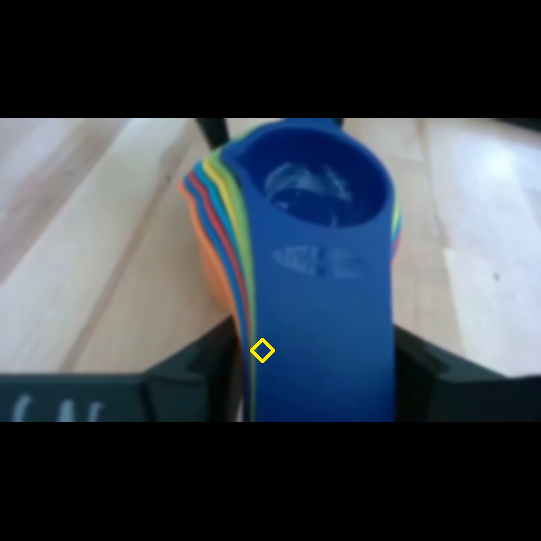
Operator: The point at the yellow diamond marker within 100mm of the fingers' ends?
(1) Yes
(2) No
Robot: 1
